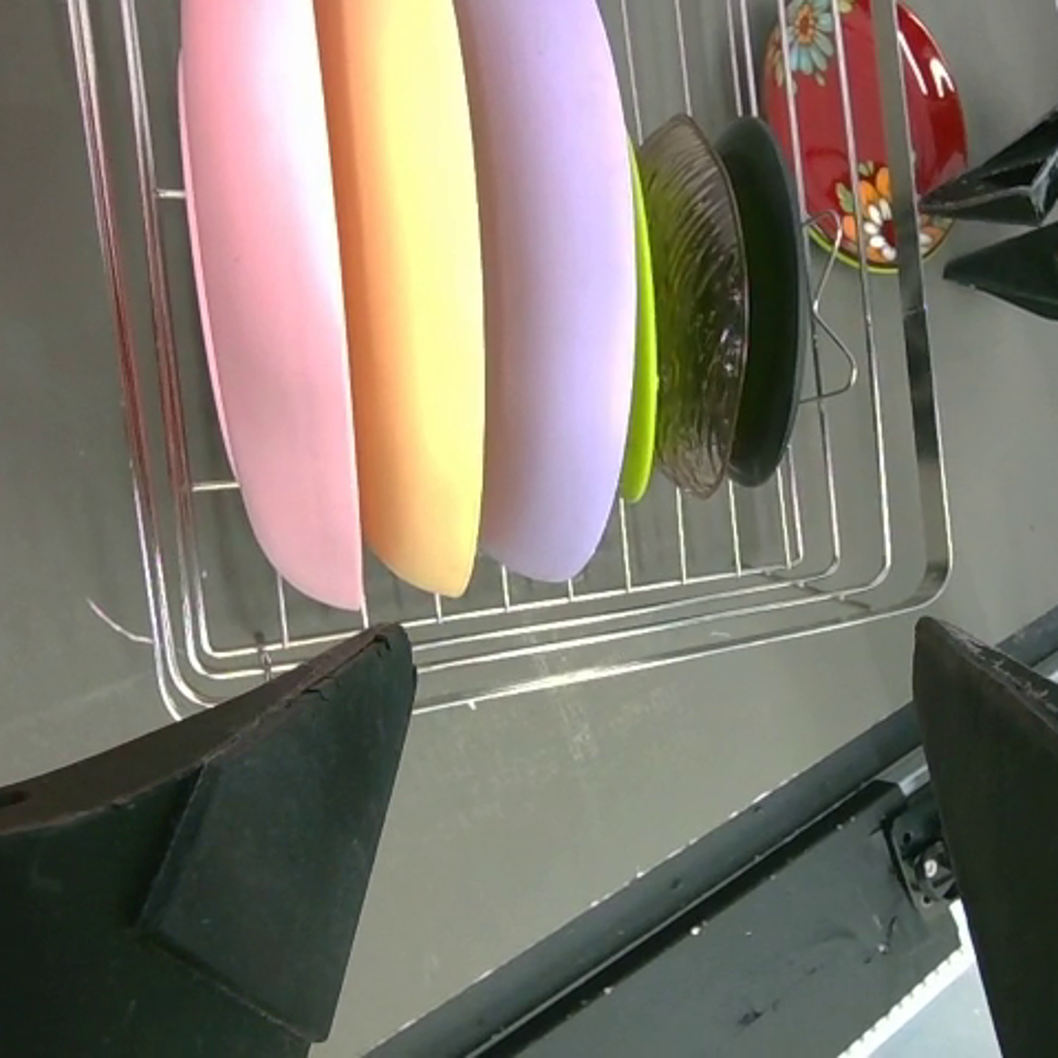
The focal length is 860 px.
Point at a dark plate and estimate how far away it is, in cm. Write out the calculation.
Position in the image: (781, 318)
Opposite edges: (759, 119), (772, 474)
Size in pixels = √((772 − 759)² + (474 − 119)²) = 355 px
True size ≈ 13.2 cm
Depth = focal length × true size ÷ size in pixels = 860 × 13.2 ÷ 355 = 32.0 cm
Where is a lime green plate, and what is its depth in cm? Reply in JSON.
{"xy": [649, 428], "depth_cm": 28.9}
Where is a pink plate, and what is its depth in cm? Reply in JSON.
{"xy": [252, 87], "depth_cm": 16.6}
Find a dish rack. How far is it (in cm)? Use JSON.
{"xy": [796, 556], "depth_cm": 47.7}
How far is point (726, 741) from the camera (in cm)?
45.3
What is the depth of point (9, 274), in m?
0.31
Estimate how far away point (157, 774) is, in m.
0.08
